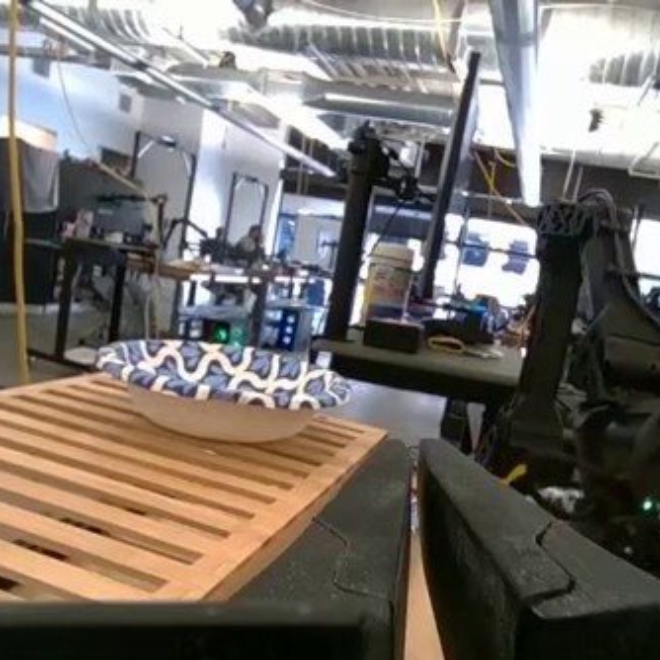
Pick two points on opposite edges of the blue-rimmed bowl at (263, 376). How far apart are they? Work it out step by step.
Real size ≈ 14.2 cm
Opposite edges: (125, 383), (343, 404)
Apparent size = sqrt((343 - 125)^2 + (404 - 383)^2) = 219 px
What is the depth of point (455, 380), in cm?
117.7
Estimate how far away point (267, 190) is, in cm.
472.4
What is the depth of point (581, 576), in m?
0.061
